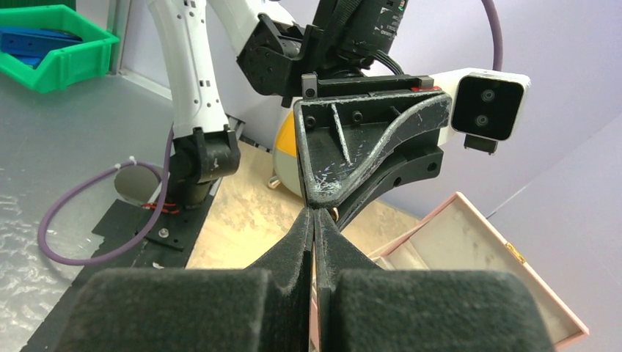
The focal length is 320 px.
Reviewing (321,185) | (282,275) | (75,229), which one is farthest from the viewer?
(75,229)

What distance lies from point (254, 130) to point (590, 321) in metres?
0.81

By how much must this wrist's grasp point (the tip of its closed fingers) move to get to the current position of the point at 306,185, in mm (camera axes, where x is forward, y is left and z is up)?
(2, 3, 13)

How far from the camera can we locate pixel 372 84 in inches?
8.31

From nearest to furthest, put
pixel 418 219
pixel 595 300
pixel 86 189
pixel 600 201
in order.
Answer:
pixel 86 189 → pixel 595 300 → pixel 600 201 → pixel 418 219

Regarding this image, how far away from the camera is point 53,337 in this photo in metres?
0.32

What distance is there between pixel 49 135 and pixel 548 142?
102.4cm

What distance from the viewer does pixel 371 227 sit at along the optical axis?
0.73 metres

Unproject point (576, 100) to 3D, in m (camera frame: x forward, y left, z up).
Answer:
(0.709, -0.584, 0.183)

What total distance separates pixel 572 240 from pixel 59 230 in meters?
0.95

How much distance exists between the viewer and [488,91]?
21.7 centimetres

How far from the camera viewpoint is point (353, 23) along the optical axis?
25.0cm

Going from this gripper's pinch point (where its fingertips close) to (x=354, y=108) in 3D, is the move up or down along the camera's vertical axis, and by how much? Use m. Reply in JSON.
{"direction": "up", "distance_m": 0.060}

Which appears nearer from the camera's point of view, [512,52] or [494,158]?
[512,52]

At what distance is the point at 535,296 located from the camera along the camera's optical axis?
1.357 feet

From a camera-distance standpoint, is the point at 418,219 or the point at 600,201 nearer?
the point at 600,201

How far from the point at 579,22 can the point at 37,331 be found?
3.162ft

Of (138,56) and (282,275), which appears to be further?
(138,56)

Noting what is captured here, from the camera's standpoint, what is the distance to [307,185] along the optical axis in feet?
0.49

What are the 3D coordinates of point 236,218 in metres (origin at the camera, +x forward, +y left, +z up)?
(0.560, 0.141, -0.065)

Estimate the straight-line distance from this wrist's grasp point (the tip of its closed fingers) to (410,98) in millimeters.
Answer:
104

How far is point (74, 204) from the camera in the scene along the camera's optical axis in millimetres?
429

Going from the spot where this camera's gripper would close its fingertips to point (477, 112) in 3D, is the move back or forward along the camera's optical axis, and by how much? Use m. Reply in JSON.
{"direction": "forward", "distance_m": 0.076}

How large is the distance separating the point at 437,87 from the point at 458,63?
1.747 ft

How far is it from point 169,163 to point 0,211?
19.6cm

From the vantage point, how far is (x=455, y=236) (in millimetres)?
489

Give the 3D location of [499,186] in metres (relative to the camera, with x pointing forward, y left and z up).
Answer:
(0.863, -0.497, -0.015)
